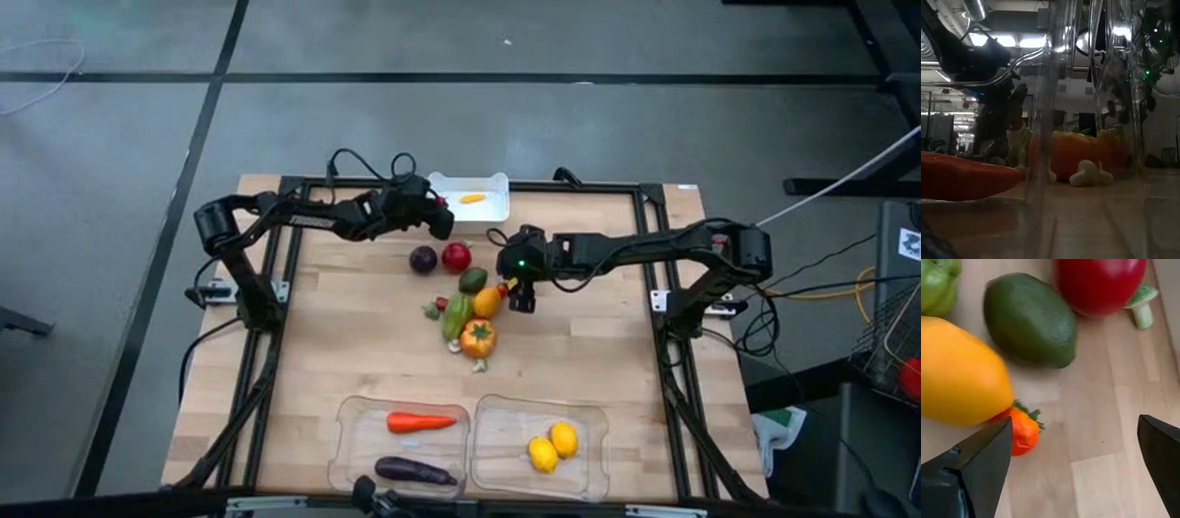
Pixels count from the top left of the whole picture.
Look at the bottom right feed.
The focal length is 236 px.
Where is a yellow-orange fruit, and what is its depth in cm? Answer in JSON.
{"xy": [944, 371], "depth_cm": 11.8}
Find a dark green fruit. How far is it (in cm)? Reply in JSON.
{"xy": [1029, 320], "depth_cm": 14.2}
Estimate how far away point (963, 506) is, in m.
0.064
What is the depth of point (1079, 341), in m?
0.197
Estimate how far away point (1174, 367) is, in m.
0.215
